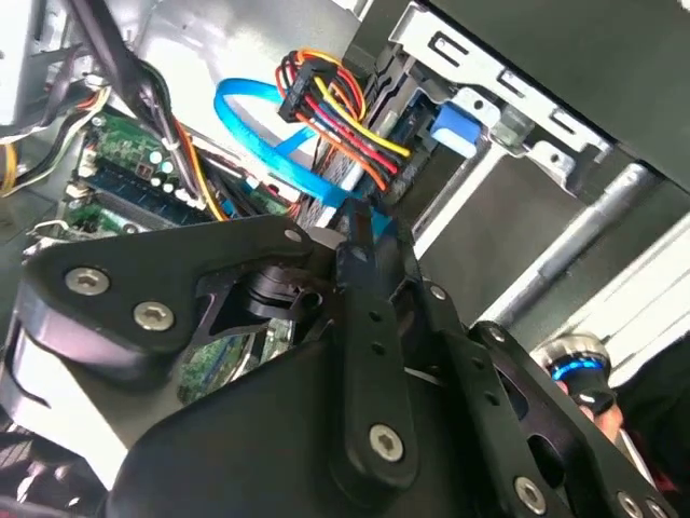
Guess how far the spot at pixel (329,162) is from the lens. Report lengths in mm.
228 mm

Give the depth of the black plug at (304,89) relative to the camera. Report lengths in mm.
152 mm

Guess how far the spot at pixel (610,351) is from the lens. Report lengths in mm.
426 mm

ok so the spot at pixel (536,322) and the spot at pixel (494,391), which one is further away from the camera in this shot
The spot at pixel (536,322)

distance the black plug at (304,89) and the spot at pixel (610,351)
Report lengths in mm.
423 mm

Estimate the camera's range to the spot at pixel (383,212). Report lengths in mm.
172 mm

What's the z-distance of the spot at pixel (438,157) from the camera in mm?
162 mm

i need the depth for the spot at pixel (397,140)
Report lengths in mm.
164 mm

